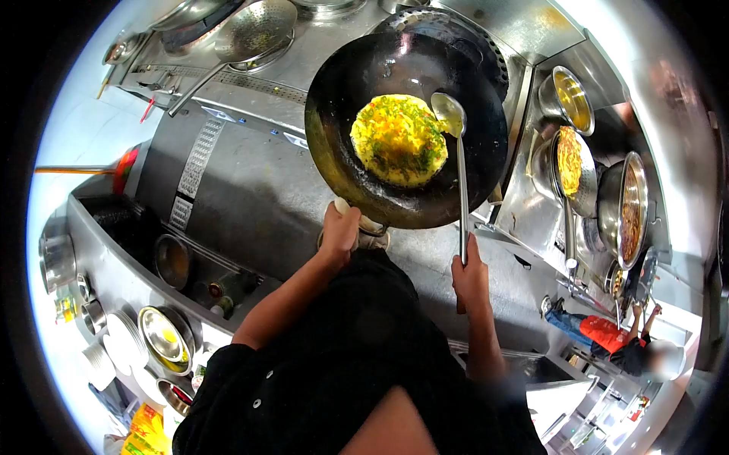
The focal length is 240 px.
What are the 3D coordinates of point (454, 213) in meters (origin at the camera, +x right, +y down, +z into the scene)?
(0.167, -0.067, 0.522)

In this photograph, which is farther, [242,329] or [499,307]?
[499,307]

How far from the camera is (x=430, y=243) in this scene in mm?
1518

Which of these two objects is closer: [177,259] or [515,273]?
[177,259]

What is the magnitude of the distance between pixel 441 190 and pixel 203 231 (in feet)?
4.960

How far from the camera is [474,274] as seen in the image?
1.300ft

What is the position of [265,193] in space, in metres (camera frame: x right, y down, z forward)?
(-0.737, -0.310, 1.319)

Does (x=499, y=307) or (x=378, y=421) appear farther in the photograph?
(x=499, y=307)

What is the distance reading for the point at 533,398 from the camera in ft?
2.894

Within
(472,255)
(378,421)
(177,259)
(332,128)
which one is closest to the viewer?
(378,421)

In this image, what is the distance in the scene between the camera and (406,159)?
58.4 cm

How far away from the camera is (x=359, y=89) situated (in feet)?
1.603

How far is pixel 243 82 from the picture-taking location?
0.532 meters

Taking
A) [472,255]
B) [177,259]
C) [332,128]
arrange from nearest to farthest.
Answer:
[472,255], [332,128], [177,259]

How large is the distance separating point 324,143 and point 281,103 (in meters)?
0.276

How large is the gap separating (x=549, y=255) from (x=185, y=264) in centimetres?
177.5

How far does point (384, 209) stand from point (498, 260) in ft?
4.762

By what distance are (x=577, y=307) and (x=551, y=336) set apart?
0.563 meters

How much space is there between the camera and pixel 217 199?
1237mm

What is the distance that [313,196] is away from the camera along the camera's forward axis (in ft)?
4.349

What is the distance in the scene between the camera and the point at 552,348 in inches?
83.76

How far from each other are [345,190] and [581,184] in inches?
32.33

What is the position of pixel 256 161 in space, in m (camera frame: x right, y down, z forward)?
(-0.782, -0.505, 1.238)
